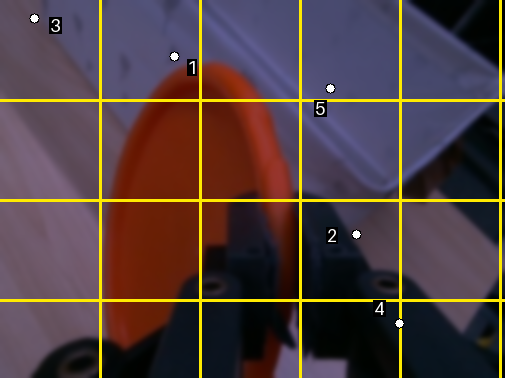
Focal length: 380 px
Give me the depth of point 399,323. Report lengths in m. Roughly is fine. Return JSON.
{"answer_m": 0.06}
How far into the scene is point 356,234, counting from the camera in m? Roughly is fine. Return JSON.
{"answer_m": 0.47}
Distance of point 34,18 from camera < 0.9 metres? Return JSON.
{"answer": true}
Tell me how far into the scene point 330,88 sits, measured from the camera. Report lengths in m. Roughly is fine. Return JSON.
{"answer_m": 0.55}
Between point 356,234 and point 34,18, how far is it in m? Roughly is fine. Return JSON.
{"answer_m": 0.50}
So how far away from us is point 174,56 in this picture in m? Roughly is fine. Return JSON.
{"answer_m": 0.31}
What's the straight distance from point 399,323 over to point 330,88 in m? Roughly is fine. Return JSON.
{"answer_m": 0.53}
